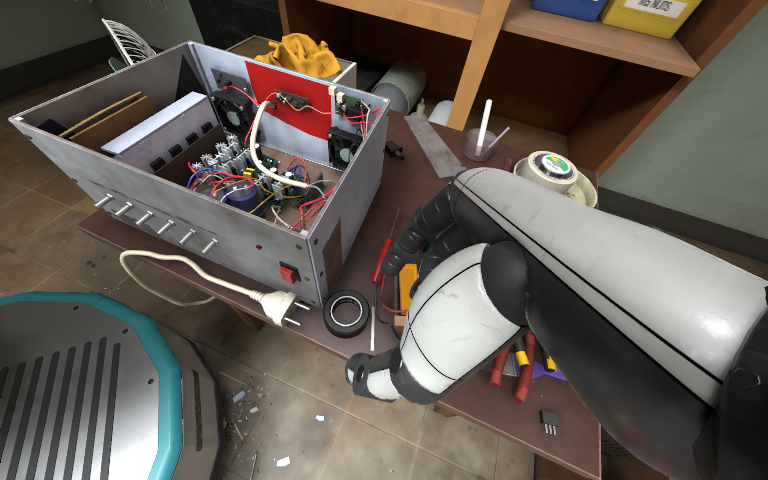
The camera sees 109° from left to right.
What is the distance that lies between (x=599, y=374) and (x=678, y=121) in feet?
4.34

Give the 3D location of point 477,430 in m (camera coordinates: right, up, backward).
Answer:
(0.235, -0.480, -0.691)

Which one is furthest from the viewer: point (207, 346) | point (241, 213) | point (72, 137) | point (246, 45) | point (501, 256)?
point (207, 346)

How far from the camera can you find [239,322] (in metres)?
0.79

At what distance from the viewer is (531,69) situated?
936mm

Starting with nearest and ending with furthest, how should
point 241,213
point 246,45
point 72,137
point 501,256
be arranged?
1. point 501,256
2. point 241,213
3. point 72,137
4. point 246,45

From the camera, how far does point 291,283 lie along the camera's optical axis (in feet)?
0.88

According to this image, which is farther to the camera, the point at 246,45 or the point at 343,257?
the point at 246,45

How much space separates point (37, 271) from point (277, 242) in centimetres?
110.6

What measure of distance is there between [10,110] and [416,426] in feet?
6.85

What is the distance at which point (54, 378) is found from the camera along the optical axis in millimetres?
452

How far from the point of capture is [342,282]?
13.51 inches

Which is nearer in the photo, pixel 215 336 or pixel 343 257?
pixel 343 257

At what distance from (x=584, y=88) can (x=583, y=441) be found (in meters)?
1.07

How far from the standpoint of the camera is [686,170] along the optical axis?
3.298 feet

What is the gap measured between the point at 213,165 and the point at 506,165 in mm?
481

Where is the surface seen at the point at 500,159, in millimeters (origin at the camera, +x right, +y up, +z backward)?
(224, 155, -528)

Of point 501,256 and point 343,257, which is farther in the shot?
point 343,257

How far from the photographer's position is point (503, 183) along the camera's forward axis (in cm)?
12.3

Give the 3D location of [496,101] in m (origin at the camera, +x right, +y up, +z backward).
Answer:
(0.430, 0.529, -1.049)

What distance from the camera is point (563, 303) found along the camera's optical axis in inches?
3.00

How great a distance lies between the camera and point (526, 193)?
10.9 cm

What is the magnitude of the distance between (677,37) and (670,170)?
613 mm
